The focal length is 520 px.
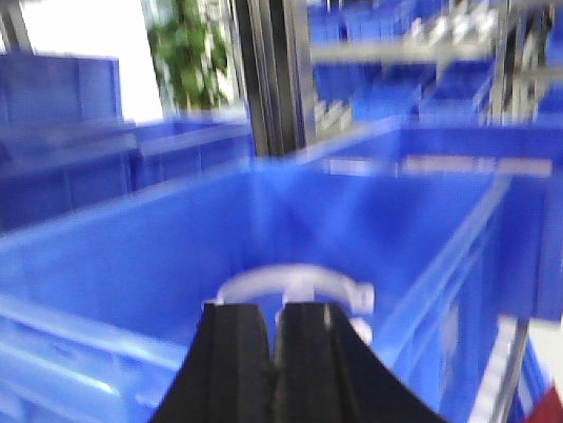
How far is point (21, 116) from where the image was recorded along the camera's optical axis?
1.017m

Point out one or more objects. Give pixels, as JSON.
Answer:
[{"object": "green plant", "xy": [187, 54]}]

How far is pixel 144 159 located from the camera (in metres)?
0.780

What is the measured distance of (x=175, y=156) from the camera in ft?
2.730

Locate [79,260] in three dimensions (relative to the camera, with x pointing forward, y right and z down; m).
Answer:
(0.444, -0.172, 0.042)

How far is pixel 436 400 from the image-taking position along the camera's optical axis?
0.365m

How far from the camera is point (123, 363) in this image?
24.8 cm

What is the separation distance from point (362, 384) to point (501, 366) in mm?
546

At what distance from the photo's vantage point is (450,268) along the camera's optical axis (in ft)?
1.062

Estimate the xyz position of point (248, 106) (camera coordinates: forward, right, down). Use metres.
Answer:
(0.835, -0.053, -0.169)

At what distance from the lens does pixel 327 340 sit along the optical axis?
0.101 meters

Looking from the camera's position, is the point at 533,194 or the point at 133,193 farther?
the point at 133,193

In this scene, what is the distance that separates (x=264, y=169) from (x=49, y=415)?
0.429 metres

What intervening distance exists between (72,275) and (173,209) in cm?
14.5

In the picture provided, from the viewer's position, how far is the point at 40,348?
10.93 inches

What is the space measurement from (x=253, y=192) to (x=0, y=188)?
302mm

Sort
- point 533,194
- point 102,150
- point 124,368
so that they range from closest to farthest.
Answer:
1. point 124,368
2. point 533,194
3. point 102,150

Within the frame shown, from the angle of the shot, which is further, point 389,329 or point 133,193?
point 133,193
